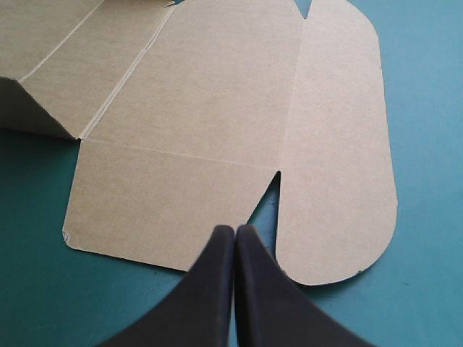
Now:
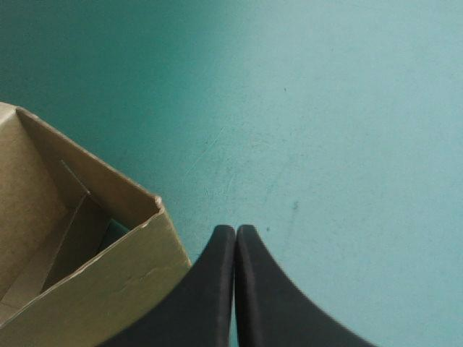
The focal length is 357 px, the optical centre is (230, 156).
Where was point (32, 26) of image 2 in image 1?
out of view
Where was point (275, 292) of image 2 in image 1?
on the gripper
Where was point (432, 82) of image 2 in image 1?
[415, 19]
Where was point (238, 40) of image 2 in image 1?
out of view
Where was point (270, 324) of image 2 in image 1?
on the gripper
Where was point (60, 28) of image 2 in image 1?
out of view
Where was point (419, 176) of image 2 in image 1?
[417, 69]
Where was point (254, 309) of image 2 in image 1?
on the gripper
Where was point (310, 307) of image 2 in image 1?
on the gripper
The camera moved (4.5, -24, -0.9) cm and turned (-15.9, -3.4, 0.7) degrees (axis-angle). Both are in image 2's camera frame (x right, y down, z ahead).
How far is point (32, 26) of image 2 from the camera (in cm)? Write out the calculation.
In image 1: out of view, so can't triangulate
Depth by eye ≈ 47.4 cm
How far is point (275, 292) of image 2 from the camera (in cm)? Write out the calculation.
In image 1: it moves with the camera, so can't triangulate
Depth by eye ≈ 7.9 cm
